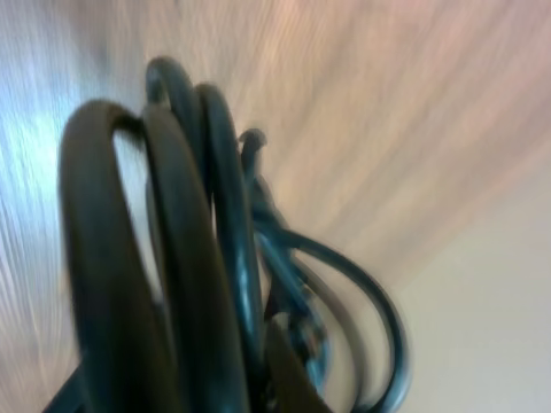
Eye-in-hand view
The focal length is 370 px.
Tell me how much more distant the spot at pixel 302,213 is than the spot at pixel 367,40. 13.1 cm.
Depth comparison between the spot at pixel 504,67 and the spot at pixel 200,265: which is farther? The spot at pixel 504,67.
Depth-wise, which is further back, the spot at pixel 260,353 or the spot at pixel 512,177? The spot at pixel 512,177.
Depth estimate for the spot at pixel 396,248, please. 50.5 cm.
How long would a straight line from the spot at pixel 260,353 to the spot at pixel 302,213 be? 28.1 cm.
